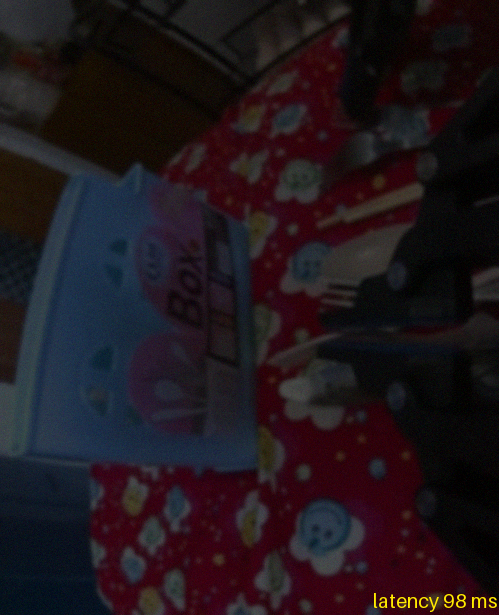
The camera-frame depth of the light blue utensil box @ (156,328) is 0.17 meters.
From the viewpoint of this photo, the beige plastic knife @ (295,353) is 0.17 meters away.
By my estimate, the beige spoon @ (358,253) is 0.18 meters from the camera.
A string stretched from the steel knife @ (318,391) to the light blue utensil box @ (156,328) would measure 0.09 meters.
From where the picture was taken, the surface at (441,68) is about 0.17 meters away.
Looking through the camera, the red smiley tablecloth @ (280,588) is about 0.14 meters away.
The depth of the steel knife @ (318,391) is 0.17 meters.
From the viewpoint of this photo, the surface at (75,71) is 0.73 meters away.
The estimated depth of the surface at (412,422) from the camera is 0.07 meters.
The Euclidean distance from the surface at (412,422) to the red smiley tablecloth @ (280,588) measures 0.15 meters.
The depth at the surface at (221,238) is 0.24 meters.
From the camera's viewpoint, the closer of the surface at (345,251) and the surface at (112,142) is the surface at (345,251).
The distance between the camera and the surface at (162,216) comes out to 0.20 meters.
